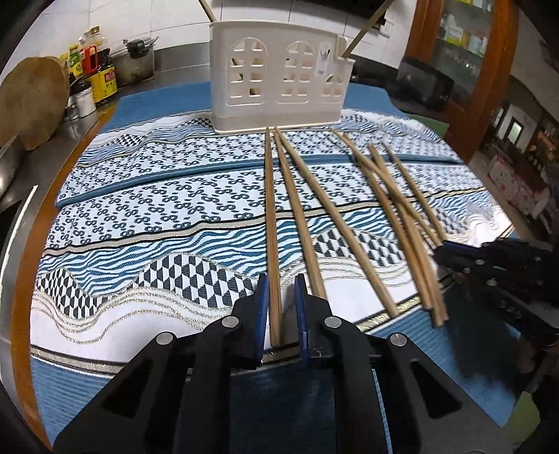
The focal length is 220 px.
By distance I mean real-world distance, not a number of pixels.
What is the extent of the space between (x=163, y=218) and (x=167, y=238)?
0.022m

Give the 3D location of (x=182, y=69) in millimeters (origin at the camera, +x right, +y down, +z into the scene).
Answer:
(-433, -681, 679)

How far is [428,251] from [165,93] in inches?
19.81

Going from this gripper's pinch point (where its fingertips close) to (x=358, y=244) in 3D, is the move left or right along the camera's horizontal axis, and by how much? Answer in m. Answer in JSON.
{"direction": "right", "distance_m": 0.060}

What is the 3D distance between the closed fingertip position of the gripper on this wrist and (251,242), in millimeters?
39

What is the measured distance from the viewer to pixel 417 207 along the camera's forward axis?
8.06 inches

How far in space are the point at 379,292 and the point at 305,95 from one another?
0.242 m

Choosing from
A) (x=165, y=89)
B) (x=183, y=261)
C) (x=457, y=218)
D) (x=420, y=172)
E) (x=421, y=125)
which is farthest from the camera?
(x=421, y=125)

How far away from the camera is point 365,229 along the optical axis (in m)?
0.174

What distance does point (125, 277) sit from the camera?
0.121 metres

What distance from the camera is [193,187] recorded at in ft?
0.594

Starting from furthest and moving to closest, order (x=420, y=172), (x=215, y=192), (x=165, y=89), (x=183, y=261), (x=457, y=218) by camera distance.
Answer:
1. (x=165, y=89)
2. (x=420, y=172)
3. (x=457, y=218)
4. (x=215, y=192)
5. (x=183, y=261)

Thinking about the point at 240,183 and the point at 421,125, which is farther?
the point at 421,125

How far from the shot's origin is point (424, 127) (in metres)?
0.380

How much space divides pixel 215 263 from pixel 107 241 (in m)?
0.100

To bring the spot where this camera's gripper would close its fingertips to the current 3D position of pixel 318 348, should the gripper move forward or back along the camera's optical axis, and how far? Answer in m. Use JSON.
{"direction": "back", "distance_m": 0.062}

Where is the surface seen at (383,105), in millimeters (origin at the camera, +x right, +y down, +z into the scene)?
(252, -299, 429)

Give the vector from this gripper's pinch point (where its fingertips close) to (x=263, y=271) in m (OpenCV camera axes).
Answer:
(-0.012, -0.005, 0.009)

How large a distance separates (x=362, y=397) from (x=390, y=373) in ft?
0.064

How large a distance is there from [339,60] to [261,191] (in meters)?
0.209

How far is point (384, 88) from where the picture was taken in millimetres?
796

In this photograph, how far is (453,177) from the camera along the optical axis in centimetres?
27.2

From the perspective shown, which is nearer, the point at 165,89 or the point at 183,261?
the point at 183,261

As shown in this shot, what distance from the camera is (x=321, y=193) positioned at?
0.187 meters

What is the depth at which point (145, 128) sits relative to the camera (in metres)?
0.248

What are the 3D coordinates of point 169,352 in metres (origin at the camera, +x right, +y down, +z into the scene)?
(-0.038, 0.043, 0.057)
